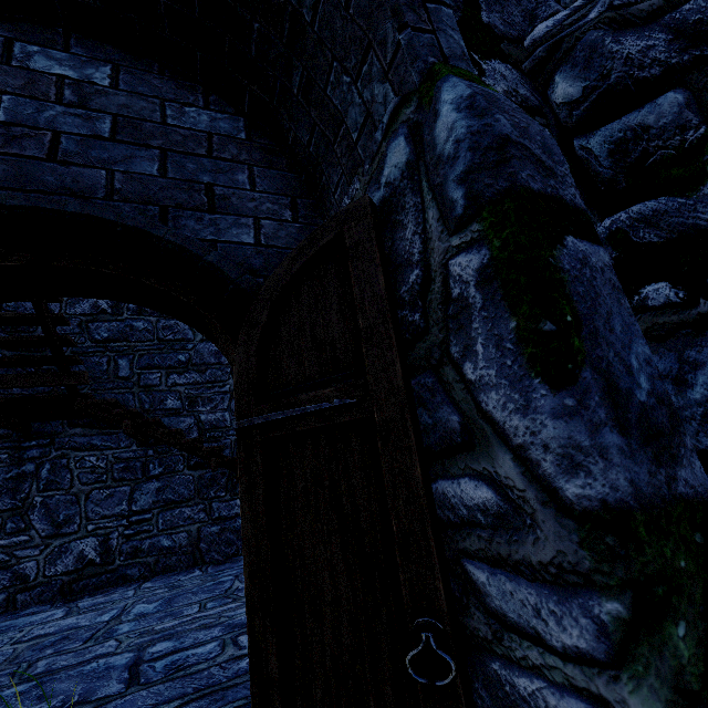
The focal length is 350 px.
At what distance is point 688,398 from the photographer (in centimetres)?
116

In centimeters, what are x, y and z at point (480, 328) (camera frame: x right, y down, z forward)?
(36, -7, 101)

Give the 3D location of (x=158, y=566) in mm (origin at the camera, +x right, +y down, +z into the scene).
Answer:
(-3816, 4162, 6918)

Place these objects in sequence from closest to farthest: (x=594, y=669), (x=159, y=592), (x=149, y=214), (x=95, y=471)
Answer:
1. (x=594, y=669)
2. (x=149, y=214)
3. (x=159, y=592)
4. (x=95, y=471)

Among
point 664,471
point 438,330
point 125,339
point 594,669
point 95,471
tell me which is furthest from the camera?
point 125,339

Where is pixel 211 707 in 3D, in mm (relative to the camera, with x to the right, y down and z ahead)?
(-1072, 2666, 2670)

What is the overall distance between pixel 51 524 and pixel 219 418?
3408mm

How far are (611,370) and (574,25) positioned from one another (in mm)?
1638

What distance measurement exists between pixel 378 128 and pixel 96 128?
1.51 m

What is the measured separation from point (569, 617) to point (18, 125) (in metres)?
2.87

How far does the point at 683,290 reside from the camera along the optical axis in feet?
4.08

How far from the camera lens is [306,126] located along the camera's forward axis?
198 centimetres

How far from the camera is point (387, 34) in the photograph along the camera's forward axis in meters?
1.36

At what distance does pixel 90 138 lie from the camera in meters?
1.83

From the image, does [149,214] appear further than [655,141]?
Yes

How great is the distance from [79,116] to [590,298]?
2.50 metres

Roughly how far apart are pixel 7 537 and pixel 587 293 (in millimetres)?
9259

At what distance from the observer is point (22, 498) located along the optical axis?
6512 mm

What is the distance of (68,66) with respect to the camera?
1.91m

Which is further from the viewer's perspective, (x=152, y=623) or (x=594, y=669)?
(x=152, y=623)

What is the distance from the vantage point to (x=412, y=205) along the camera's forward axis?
131 centimetres

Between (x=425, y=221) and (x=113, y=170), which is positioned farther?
(x=113, y=170)

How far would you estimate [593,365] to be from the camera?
0.85 metres
